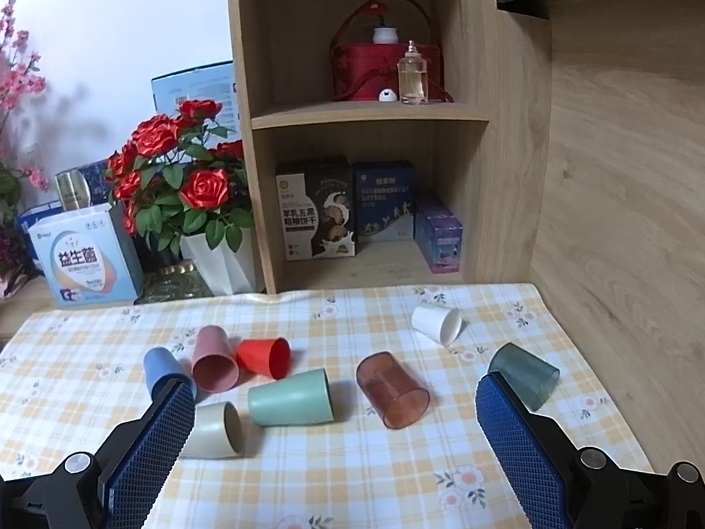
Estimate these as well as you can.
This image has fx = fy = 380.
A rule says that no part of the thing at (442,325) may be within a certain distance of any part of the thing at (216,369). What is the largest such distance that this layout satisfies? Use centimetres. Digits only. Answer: 29
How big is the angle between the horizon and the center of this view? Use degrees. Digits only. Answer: 29
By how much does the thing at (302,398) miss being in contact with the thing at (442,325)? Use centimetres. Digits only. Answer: 21
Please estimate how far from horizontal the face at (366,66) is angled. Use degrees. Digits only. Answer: 83
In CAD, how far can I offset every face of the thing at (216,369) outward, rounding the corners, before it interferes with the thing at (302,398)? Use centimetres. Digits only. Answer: 8
